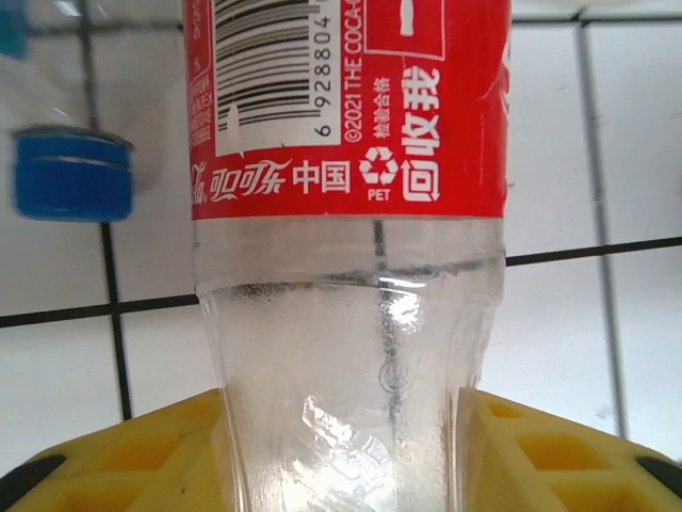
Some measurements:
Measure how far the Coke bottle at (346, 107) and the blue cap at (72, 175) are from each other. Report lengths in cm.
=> ~9.2 centimeters
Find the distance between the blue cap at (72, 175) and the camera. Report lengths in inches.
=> ~4.4 inches
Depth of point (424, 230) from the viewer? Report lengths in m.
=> ~0.062 meters
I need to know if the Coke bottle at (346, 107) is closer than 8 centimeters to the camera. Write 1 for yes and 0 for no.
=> 1
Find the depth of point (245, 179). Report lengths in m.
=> ~0.061 meters
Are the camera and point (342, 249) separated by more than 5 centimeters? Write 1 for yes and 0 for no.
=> 1
